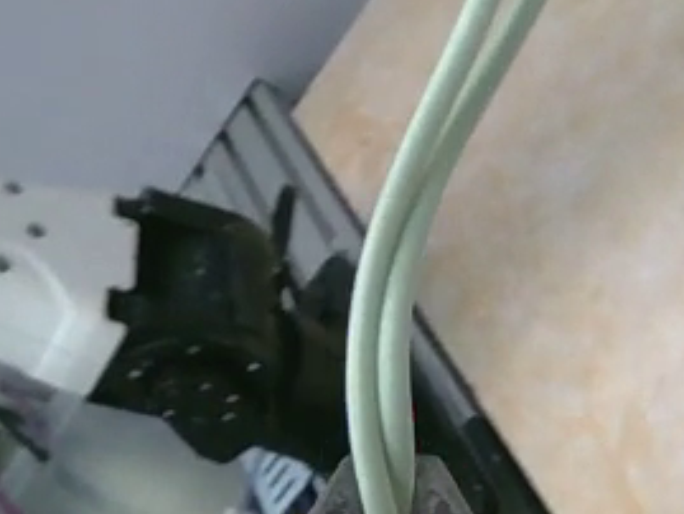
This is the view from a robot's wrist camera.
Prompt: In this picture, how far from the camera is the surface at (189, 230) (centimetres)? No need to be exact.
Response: 44cm

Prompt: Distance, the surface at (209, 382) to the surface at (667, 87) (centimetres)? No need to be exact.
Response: 22cm

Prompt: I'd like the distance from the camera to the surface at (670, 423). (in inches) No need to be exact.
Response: 15in

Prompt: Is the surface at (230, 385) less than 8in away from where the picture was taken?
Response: no

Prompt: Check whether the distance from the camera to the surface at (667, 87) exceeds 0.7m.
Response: no

